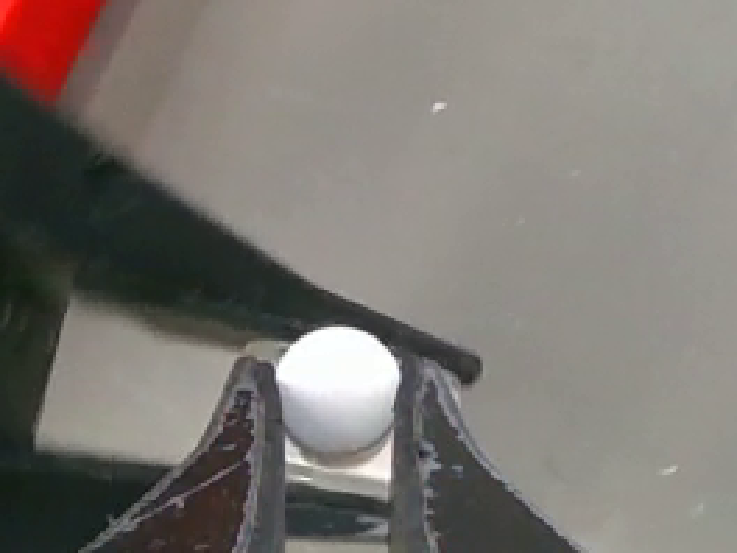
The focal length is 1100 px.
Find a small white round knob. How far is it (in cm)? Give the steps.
Position in the image: (339, 375)
Edges: (280, 392), (395, 392)
Span in the image = 395 - 280 = 115 px
Actual span: about 1.3 cm
Distance = focal length * actual span / span in the image = 1100 * 1.3 / 115 = 12.4 cm
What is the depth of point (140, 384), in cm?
46.5
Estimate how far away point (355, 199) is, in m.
0.454
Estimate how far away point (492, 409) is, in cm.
42.1
